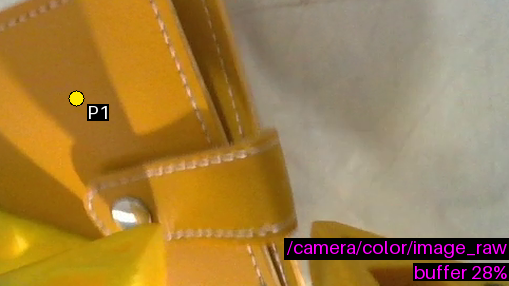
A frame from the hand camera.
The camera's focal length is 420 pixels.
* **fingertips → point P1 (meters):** 0.05
